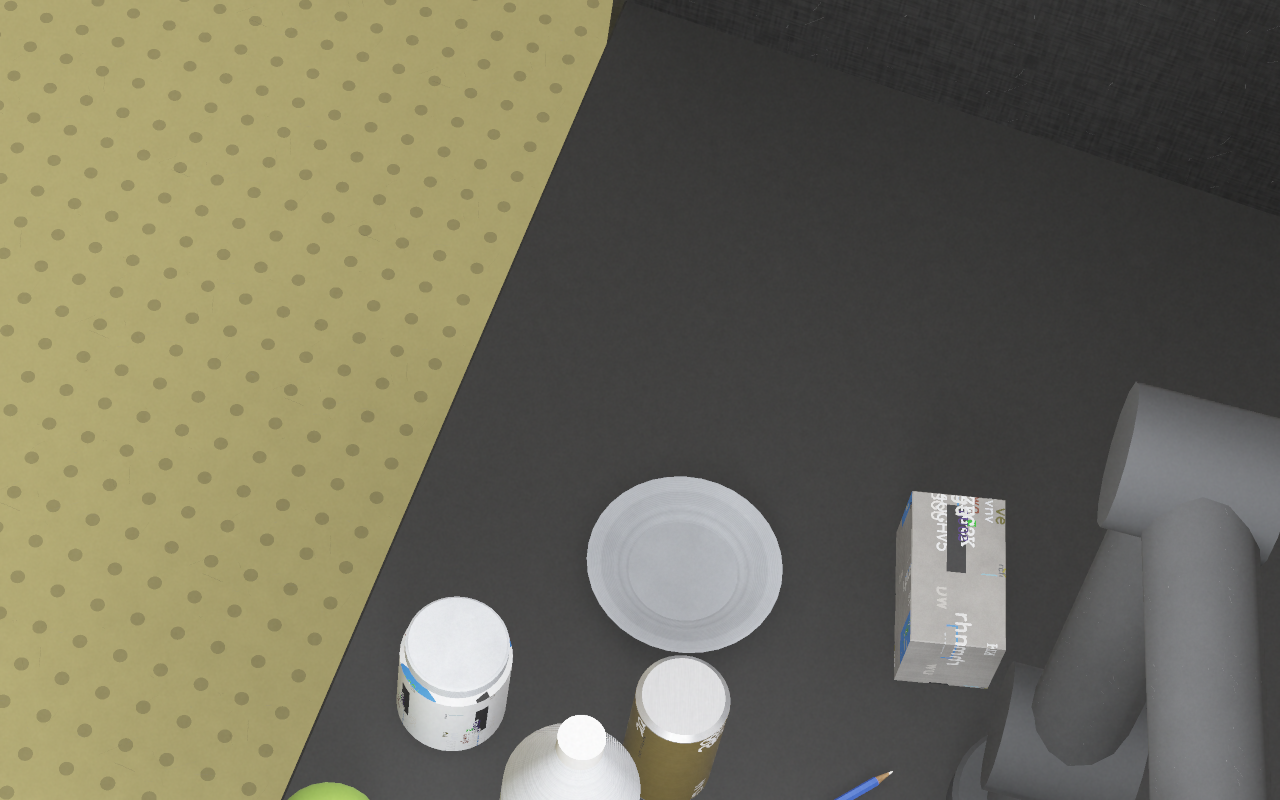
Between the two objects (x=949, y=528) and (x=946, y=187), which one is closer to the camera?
(x=949, y=528)

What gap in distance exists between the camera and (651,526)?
88.29 inches

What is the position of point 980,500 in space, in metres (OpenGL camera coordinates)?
(0.253, -0.075, -2.208)

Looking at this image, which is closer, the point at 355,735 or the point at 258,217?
the point at 355,735

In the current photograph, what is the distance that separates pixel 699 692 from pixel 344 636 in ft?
2.84

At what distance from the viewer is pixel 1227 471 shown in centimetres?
173.6

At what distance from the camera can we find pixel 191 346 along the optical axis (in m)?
2.99

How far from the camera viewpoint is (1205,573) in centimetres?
172.0

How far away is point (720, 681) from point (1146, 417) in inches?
17.13

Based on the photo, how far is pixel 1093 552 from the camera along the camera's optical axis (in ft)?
7.46

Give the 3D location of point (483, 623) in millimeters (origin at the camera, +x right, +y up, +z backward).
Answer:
(-109, -156, -2079)

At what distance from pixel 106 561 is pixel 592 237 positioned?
0.74m

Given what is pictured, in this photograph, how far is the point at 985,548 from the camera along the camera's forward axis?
7.178 ft

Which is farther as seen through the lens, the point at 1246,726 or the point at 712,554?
the point at 712,554

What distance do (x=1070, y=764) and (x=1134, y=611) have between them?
19.0cm

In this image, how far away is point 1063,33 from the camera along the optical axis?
92.43 inches

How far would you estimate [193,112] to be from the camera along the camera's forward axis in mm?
3134
